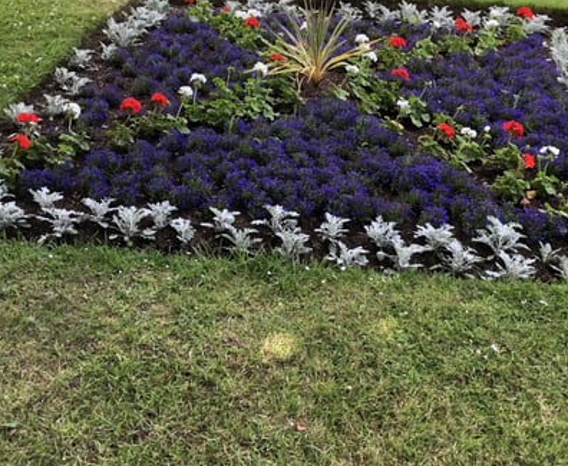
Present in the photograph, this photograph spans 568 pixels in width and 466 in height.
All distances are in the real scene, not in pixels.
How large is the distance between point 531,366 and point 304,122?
74.4 inches

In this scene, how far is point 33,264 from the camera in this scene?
8.87 ft

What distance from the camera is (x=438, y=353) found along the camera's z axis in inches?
90.1

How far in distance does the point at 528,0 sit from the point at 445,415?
4.81m

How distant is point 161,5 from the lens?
17.8 ft

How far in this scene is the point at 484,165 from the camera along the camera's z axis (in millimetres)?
3429

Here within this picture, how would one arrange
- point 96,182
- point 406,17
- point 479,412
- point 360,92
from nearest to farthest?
point 479,412 < point 96,182 < point 360,92 < point 406,17

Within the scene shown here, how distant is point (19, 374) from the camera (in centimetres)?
223

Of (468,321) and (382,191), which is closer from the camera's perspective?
(468,321)

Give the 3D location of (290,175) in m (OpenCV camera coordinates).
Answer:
(0.03, -0.26, 3.23)

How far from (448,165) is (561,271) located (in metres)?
0.87

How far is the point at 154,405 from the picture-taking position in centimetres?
214

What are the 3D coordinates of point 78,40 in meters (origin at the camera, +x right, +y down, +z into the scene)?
(-1.34, -1.26, 4.77)

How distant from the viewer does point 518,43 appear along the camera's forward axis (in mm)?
4881

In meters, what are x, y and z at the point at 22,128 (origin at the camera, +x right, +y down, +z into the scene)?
(-1.29, -0.52, 3.65)

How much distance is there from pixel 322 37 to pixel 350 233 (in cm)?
175

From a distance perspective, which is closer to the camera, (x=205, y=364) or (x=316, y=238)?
(x=205, y=364)

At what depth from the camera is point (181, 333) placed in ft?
7.84

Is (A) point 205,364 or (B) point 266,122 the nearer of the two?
(A) point 205,364

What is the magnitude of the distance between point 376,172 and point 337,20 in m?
2.35

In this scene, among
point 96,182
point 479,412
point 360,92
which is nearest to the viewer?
point 479,412

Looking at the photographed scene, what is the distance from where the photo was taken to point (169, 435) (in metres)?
2.04

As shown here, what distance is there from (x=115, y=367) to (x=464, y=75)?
2.97 meters
